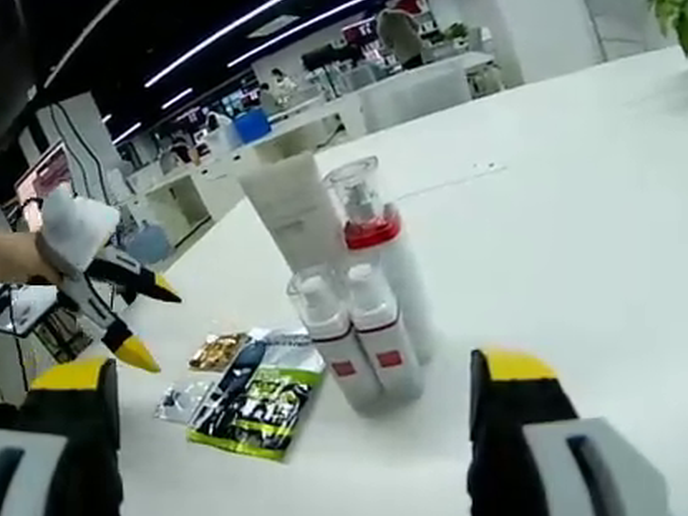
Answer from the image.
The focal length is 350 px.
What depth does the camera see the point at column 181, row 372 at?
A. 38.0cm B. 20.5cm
A
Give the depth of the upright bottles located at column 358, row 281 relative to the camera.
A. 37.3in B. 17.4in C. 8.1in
C
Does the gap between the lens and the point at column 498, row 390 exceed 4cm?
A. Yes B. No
A
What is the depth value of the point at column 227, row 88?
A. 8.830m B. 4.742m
B
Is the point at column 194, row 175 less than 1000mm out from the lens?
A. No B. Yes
A
